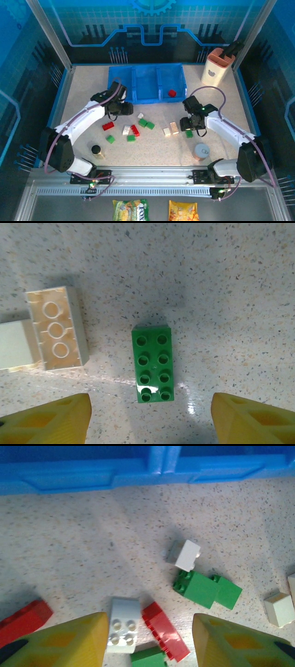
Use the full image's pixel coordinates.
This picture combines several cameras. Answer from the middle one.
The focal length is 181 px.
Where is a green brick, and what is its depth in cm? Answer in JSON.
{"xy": [154, 363], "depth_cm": 14.7}
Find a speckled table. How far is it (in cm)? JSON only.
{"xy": [230, 278], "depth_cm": 15.4}
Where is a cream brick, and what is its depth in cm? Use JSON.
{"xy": [57, 333], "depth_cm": 14.1}
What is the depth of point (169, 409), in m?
0.177
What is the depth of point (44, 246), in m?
0.147
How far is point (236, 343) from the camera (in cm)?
16.5
